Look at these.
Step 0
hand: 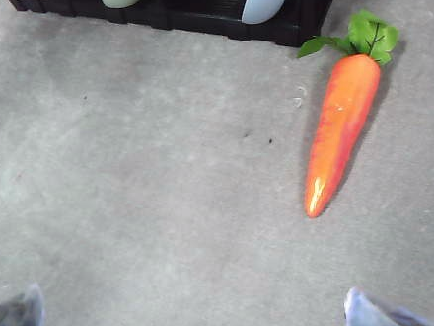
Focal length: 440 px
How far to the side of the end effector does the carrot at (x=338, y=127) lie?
right 11.3 centimetres
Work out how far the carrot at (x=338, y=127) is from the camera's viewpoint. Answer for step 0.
35.6 centimetres
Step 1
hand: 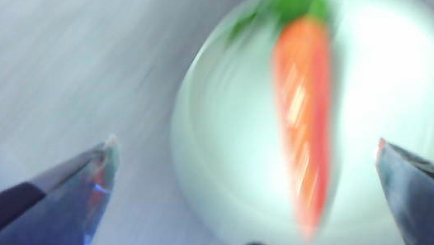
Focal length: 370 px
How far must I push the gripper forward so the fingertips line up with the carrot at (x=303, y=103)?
10.6 centimetres
